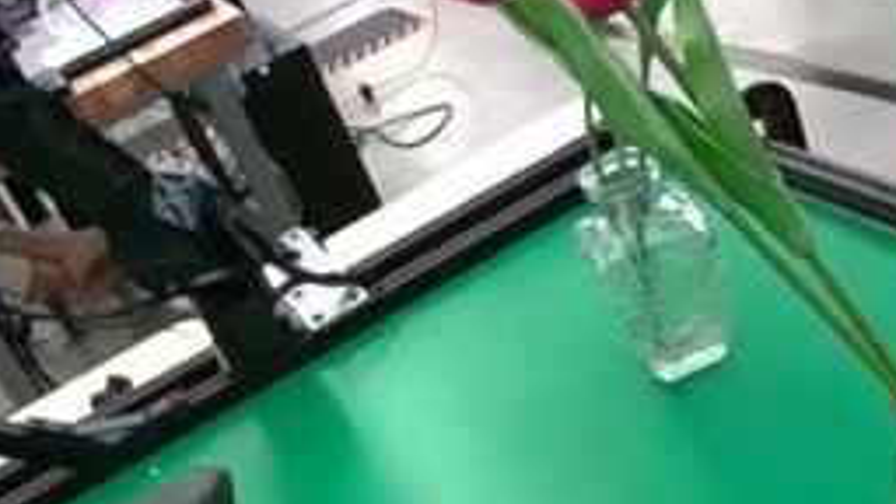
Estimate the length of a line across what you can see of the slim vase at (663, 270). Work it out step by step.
True span ≈ 14.1 cm
Edge pixels: (600, 158), (716, 362)
Apparent span = √((716 − 600)² + (362 − 158)²) = 235 px
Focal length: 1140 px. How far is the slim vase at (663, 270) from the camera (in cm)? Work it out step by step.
Distance from the camera = focal length × true span / apparent span = 1140 × 14.1 / 235 = 68.4 cm
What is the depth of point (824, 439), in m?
0.592
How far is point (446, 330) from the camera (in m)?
0.831
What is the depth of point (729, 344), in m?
0.687
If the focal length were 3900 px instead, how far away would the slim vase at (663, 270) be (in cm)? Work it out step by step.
Distance from the camera = focal length × true span / apparent span = 3900 × 14.1 / 235 = 234.0 cm
